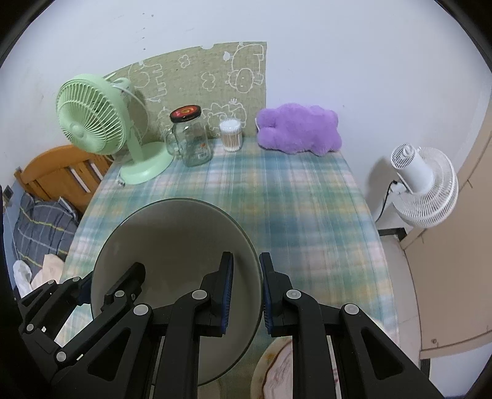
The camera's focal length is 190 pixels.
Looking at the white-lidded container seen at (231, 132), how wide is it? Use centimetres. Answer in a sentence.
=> The span of the white-lidded container seen at (231, 132) from edge to edge is 5.5 cm.
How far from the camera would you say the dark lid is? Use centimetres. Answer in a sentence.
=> Measured from the camera, the dark lid is 35.4 cm away.
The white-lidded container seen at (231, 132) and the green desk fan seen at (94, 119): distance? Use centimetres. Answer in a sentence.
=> The vector from the white-lidded container seen at (231, 132) to the green desk fan seen at (94, 119) has a length of 31.2 cm.
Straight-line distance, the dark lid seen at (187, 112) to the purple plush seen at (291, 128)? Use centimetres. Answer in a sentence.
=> Measured point to point, the dark lid seen at (187, 112) and the purple plush seen at (291, 128) are 24.5 cm apart.
